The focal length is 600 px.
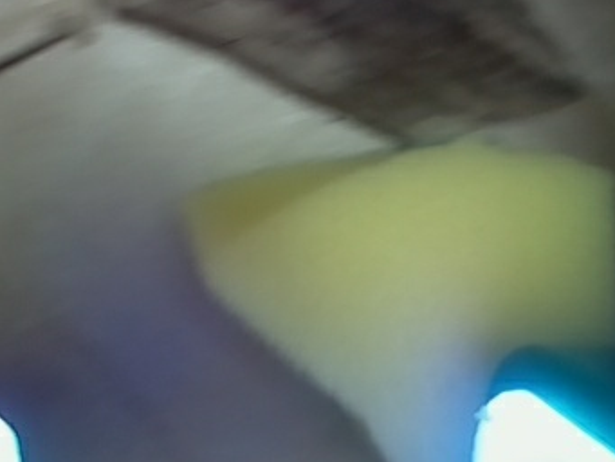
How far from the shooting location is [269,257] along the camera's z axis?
0.090m

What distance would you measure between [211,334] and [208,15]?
47 mm

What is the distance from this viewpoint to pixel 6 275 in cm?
8.2

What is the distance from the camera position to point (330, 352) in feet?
0.304

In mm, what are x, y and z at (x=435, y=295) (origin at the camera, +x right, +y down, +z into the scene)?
(19, 10, 93)

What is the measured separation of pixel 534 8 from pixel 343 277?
46 mm

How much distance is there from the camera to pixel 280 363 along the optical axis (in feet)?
0.301

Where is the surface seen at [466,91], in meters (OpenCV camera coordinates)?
(0.023, -0.020, 0.087)

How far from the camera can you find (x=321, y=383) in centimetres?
9.3

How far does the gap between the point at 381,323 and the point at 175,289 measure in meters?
0.031

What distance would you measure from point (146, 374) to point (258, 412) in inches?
0.71

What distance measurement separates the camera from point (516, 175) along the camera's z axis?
0.092m

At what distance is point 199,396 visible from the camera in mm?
90

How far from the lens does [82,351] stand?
0.086 meters

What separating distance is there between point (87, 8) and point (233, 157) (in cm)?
3.0

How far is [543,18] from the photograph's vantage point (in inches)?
3.30

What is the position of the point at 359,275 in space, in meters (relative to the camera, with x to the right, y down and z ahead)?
(0.008, 0.007, 0.092)

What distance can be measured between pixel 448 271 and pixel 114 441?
56 mm
